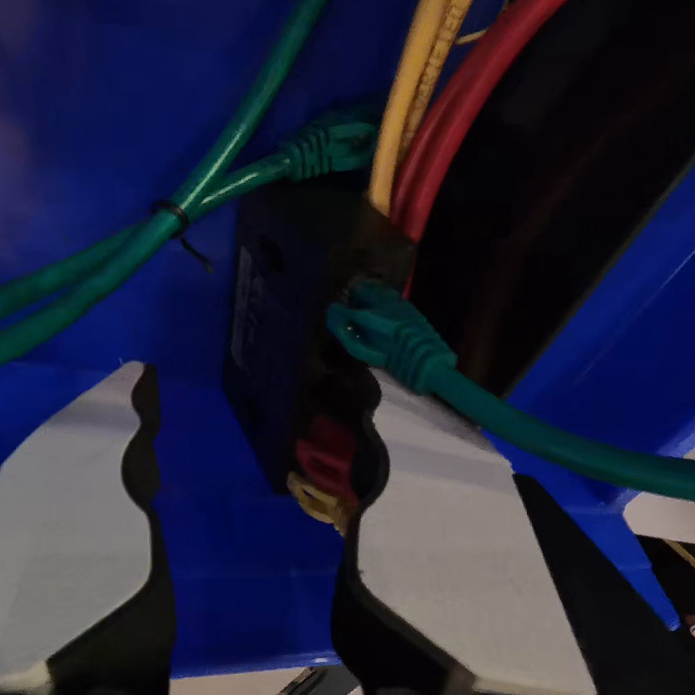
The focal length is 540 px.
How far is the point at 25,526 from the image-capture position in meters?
0.070

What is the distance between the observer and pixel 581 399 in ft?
0.881

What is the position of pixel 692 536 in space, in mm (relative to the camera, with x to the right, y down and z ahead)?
(263, 157, 469)

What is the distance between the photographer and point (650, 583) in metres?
0.216

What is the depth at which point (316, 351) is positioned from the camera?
0.440 ft

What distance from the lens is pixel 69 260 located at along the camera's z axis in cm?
11.0

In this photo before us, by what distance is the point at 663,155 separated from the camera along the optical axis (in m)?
0.110

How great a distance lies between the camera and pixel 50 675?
5.2cm

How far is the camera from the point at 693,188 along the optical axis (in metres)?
0.224

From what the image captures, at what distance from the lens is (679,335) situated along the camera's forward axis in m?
0.239
